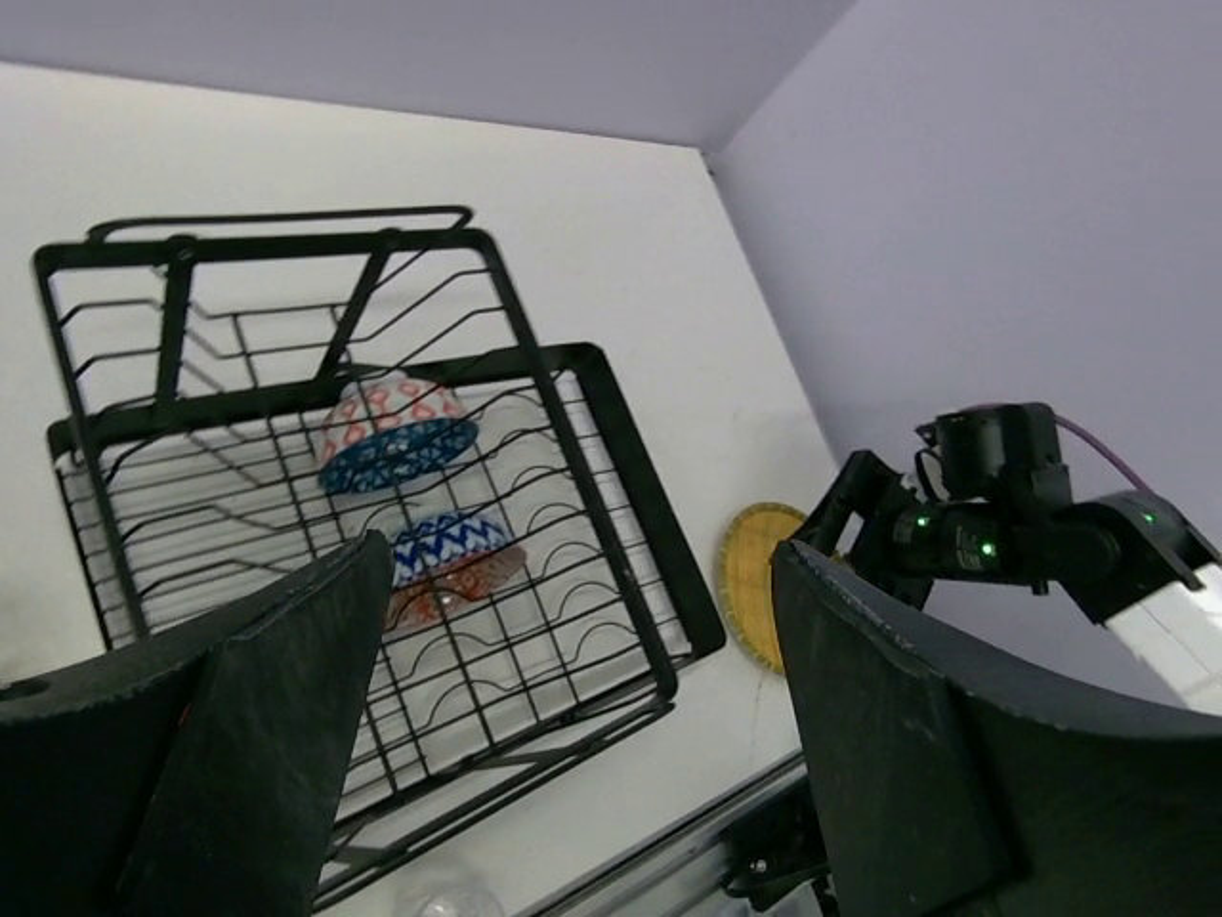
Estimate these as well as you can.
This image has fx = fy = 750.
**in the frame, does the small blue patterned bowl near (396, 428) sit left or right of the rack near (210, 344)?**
right

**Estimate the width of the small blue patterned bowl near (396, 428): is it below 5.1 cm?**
No.

